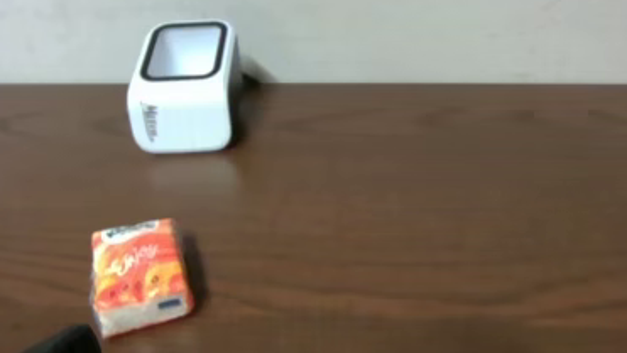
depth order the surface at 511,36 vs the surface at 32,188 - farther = The surface at 511,36.
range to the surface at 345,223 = 397mm.
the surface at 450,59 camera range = 577mm.
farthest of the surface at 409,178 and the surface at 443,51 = The surface at 443,51.
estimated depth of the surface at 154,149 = 504mm.
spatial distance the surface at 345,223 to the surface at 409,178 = 77mm.
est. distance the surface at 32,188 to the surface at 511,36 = 470mm.
